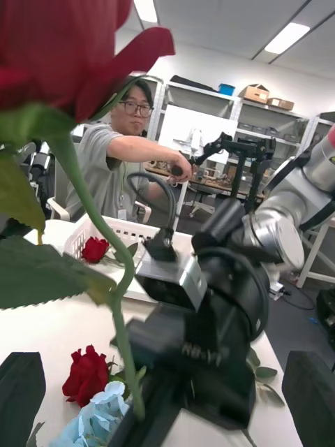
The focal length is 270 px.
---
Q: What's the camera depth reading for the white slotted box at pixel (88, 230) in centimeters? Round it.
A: 84cm.
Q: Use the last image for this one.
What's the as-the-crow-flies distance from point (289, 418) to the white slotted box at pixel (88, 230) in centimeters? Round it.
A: 66cm.
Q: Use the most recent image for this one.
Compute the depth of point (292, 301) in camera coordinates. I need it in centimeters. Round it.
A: 243cm.
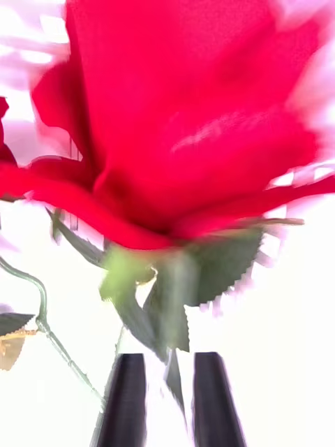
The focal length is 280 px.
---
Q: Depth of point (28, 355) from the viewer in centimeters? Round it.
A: 20cm.
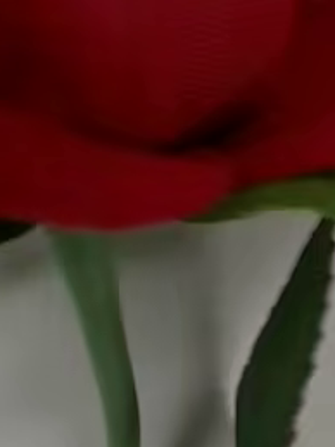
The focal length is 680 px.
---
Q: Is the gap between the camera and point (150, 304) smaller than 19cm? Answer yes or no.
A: Yes.
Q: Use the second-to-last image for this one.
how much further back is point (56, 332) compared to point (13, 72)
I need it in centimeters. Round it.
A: 5cm.
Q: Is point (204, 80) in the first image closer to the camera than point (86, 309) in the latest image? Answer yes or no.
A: No.
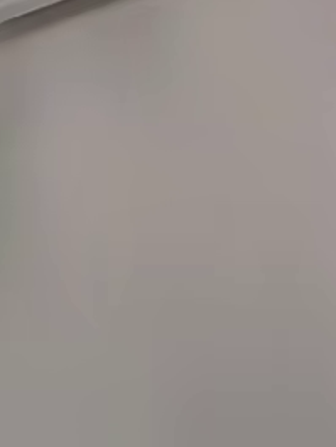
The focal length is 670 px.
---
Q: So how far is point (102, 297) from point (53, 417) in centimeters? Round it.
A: 9cm.
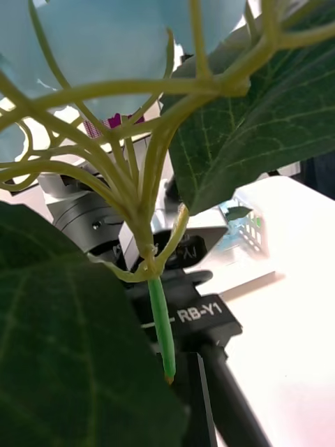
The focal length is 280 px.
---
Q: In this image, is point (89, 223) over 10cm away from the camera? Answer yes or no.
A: Yes.
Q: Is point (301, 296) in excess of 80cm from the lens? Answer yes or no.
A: No.
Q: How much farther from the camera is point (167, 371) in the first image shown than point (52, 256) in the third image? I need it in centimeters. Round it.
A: 11cm.
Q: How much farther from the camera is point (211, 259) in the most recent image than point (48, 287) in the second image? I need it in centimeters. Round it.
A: 41cm.
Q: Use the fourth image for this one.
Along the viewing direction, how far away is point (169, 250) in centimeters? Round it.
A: 53cm.
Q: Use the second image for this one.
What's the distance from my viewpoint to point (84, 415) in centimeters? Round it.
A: 23cm.
